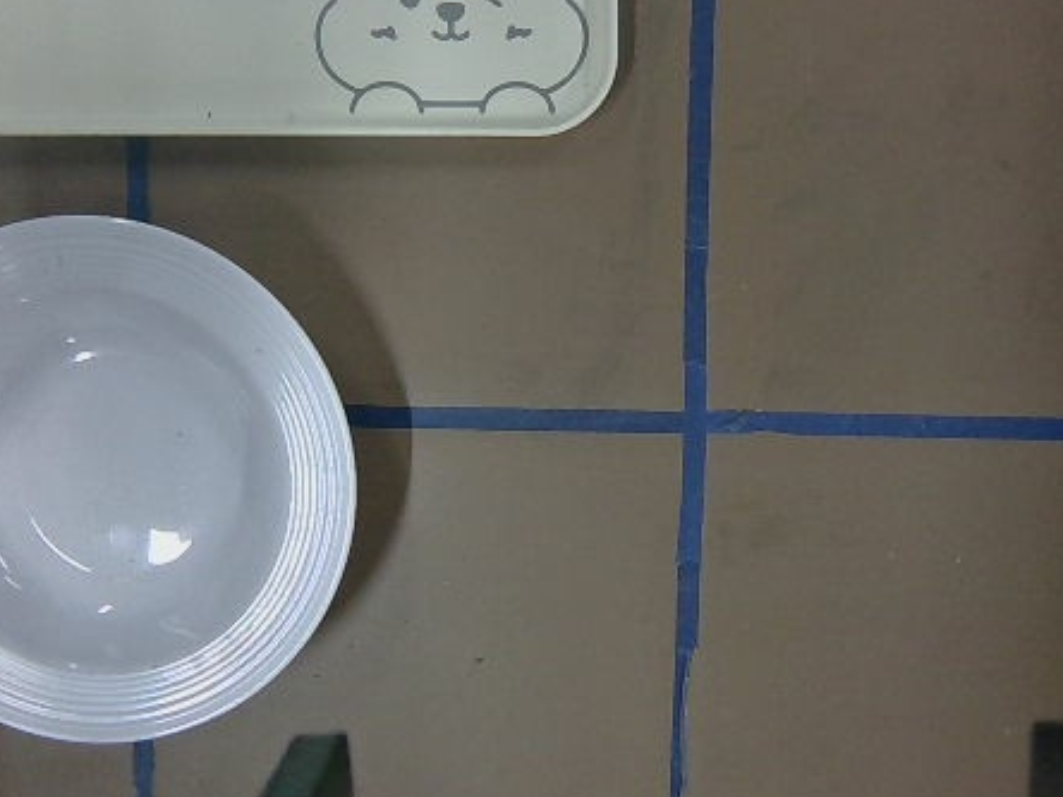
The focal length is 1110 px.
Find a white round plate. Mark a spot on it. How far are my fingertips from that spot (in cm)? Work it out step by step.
Where the fingertips would meet: pixel (683, 755), depth ≈ 16.0 cm
White round plate: pixel (99, 532), depth ≈ 49.3 cm
Ahead = object depth - fingertip depth = 49.3 - 16.0 = 33.3 cm
Right of the fingertips ≈ -23.4 cm
Down from the fingertips ≈ 2.1 cm
Straight-line distance = sqrt(ahead^2 + right^2 + down^2) = sqrt(33.3^2 + (-23.4)^2 + 2.1^2) = 40.8 cm
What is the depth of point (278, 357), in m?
0.46
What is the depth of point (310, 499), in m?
0.47
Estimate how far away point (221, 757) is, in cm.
50.9
